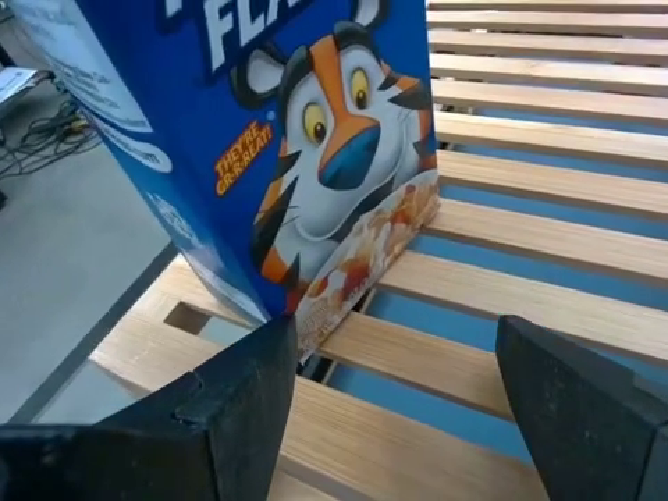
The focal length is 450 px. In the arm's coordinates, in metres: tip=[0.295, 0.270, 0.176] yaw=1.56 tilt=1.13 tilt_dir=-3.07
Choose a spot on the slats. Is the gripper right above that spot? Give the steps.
Slats: at (398, 354)
Where the gripper would land: (406, 366)
Gap right in the image ≈ -0.002 m
Gap up in the image ≈ 0.004 m
Image right, in the arm's axes = (cos(yaw), sin(yaw)) = (cos(1.56), sin(1.56)) = (0.011, 1.000)
Image up, in the arm's axes = (-sin(yaw), cos(yaw)) = (-1.000, 0.011)
Move = gap right × image right + gap up × image up = -0.002 × (0.011, 1.000) + 0.004 × (-1.000, 0.011) = (-0.004, -0.002) m
Goal = tip + move = (0.295, 0.270) + (-0.004, -0.002) = (0.291, 0.268) m
Distance to move = √((-0.004)² + (-0.002)²) = 0.004 m
Lined up (within 0.02 m)? 0.004 < 0.02, so yes
